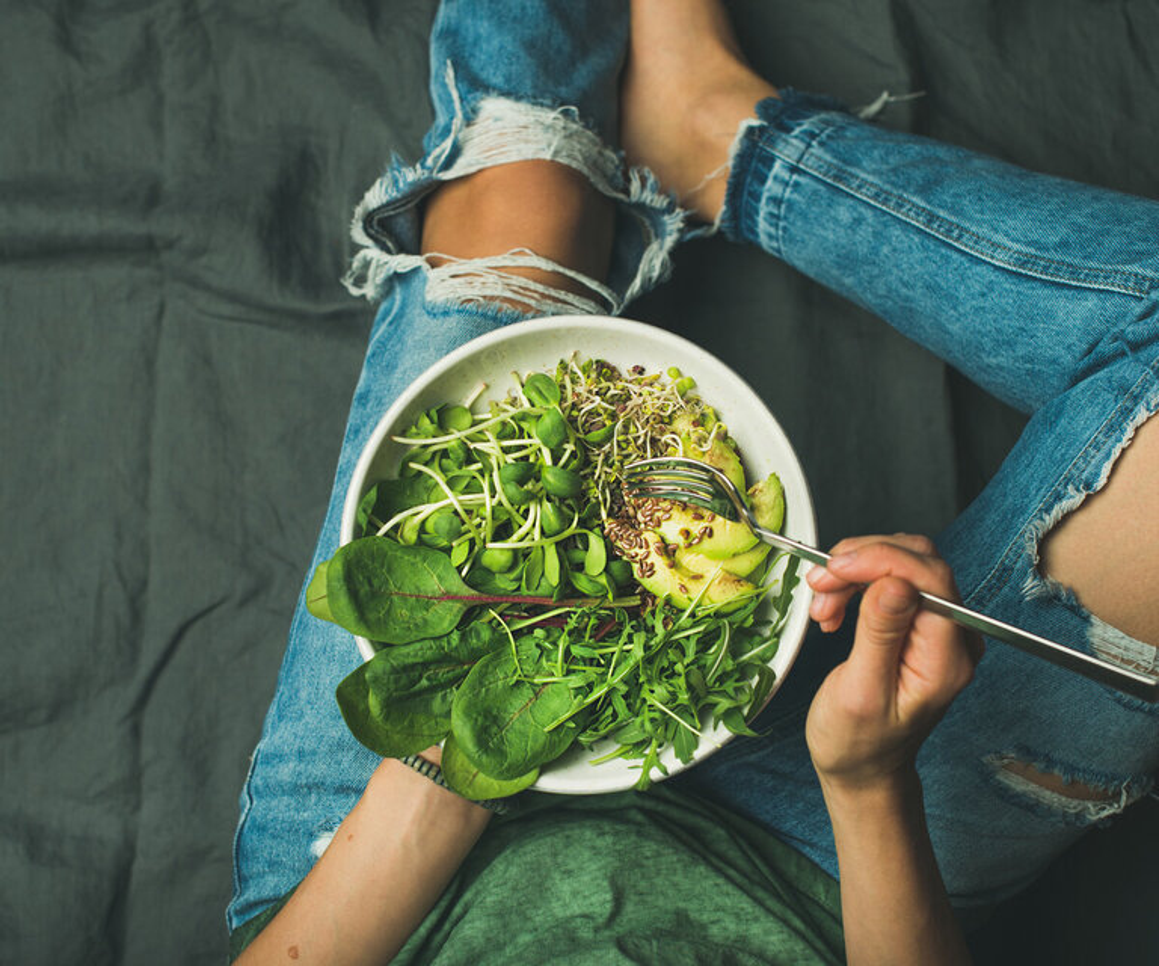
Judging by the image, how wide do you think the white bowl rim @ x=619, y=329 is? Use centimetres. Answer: 21.8 cm
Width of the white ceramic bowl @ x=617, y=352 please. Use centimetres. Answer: Close to 22.3 cm.
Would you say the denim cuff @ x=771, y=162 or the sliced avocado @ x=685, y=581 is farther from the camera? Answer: It's the denim cuff.
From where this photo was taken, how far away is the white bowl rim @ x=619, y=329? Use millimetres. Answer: The depth is 615 mm.
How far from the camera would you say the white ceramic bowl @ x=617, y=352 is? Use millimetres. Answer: 630 mm or so.
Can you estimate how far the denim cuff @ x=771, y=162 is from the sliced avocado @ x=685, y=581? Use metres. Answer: About 0.333 m, straight-line.
